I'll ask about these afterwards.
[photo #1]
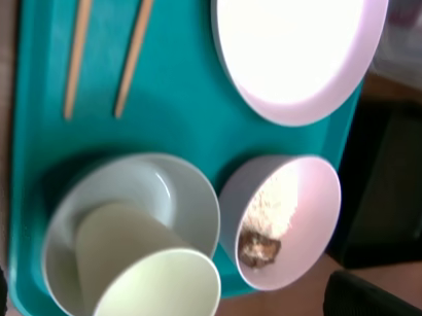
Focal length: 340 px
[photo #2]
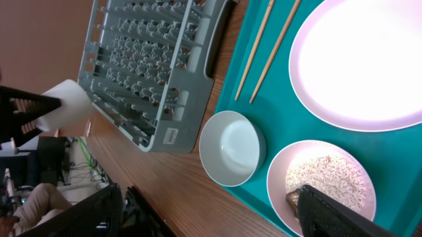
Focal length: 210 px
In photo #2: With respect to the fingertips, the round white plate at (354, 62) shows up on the right side of the frame.
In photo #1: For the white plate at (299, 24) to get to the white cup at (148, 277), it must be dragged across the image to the left.
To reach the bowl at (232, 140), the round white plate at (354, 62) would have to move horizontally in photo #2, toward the left.
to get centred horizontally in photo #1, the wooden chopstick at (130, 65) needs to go right.
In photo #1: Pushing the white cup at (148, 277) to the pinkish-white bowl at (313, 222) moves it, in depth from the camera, farther
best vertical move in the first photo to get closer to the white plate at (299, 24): up
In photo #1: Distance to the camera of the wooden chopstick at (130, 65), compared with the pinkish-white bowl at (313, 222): closer.
